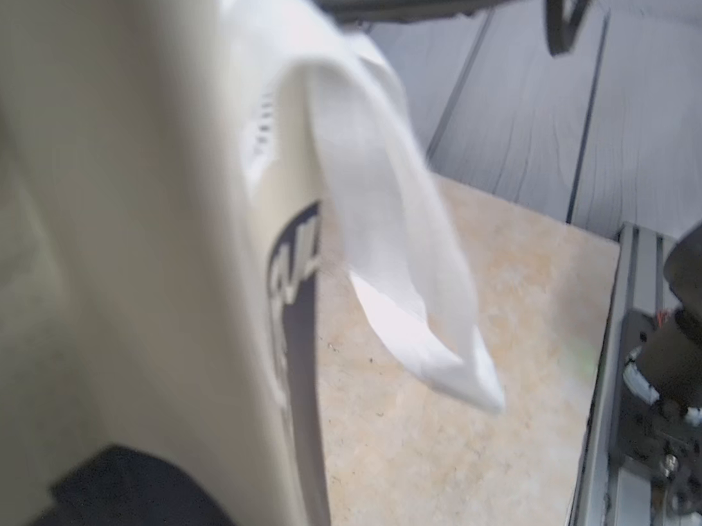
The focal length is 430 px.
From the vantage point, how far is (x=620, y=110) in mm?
596

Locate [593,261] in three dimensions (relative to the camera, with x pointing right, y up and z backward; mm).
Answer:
(295, -2, -562)

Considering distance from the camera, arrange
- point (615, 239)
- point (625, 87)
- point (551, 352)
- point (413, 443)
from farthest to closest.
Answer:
point (615, 239)
point (625, 87)
point (551, 352)
point (413, 443)

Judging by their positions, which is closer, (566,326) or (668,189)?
(566,326)

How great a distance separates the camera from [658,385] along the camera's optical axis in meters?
0.361

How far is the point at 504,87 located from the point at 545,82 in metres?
0.051

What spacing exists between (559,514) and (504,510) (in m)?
0.041

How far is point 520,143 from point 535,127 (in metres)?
0.026

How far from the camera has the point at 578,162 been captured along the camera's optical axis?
2.105ft

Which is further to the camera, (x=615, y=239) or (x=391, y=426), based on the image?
(x=615, y=239)

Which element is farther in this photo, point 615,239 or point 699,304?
point 615,239

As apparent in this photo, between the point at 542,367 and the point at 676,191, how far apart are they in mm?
354

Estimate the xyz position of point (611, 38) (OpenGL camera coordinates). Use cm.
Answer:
(30.1, 24.2, -57.4)

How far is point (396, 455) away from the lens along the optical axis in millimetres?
294

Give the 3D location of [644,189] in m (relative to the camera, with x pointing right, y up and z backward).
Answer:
(0.379, 0.084, -0.616)

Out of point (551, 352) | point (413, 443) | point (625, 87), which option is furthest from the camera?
point (625, 87)

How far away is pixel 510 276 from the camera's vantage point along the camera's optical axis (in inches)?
19.80

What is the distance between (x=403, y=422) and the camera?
0.318 metres

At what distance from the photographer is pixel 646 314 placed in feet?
1.533

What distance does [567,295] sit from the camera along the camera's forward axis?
0.497 metres

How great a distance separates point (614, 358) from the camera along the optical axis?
418 mm

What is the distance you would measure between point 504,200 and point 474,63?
181 millimetres

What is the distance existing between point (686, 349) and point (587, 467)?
11.3cm
